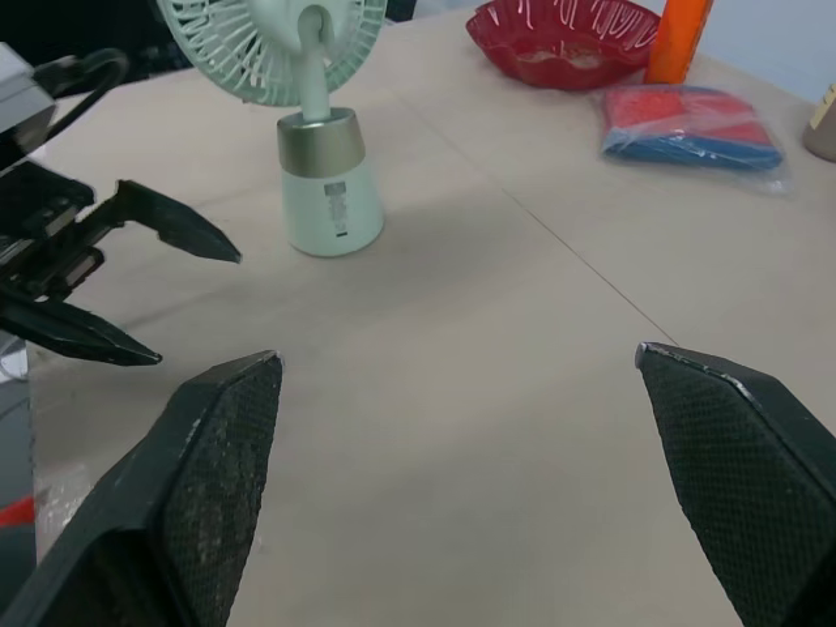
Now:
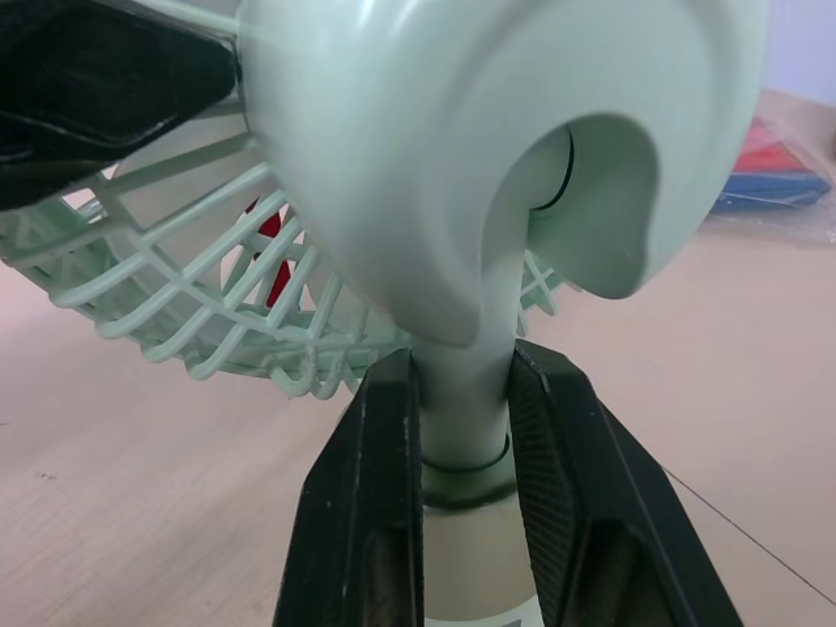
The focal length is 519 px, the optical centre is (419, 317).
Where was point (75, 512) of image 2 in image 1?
[278, 267]
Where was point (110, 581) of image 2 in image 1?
[302, 297]
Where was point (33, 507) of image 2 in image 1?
[255, 262]
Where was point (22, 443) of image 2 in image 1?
[243, 233]
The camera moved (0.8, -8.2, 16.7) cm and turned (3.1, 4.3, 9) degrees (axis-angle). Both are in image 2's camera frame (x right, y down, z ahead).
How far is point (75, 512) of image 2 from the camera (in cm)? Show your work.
Same point in image 1: (278, 267)
Lens distortion: small
With the camera's turn undone = (278, 267) rotated by (-3.1, -4.3, -9) degrees = (232, 320)
Disparity in y = 320 - 512 = -192 px
Pixels from centre = 320 - 317 = 3 px
Depth = (focal length * move down - pixels from centre * move ahead) / disparity = (519 * (-8.2) - 3 * 16.7) / (-192) = (-4255.8 - 50.1) / (-192) = -4305.9 / (-192) = 22.4 cm
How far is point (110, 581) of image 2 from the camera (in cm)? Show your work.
Same point in image 1: (302, 297)
Lens distortion: small
With the camera's turn undone = (302, 297) rotated by (-3.1, -4.3, -9) degrees = (261, 347)
Disparity in y = 347 - 581 = -234 px
Pixels from centre = 347 - 317 = 30 px
Depth = (focal length * move down - pixels from centre * move ahead) / disparity = (519 * (-8.2) - 30 * 16.7) / (-234) = (-4255.8 - 501) / (-234) = -4756.8 / (-234) = 20.3 cm
